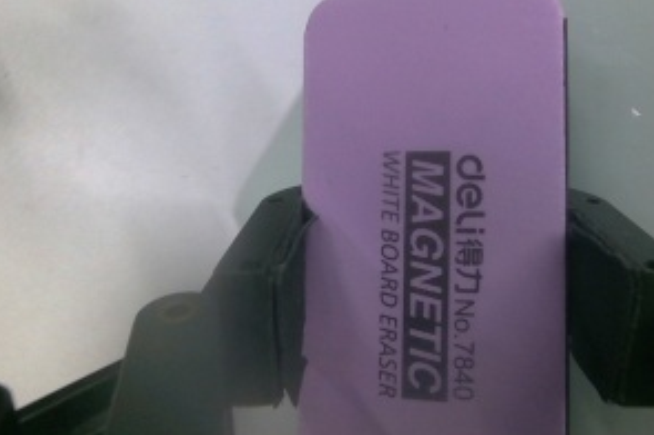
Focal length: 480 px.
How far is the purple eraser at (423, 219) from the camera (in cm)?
7.8
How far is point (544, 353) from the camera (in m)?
0.07
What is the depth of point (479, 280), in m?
0.07
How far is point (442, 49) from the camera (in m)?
0.08
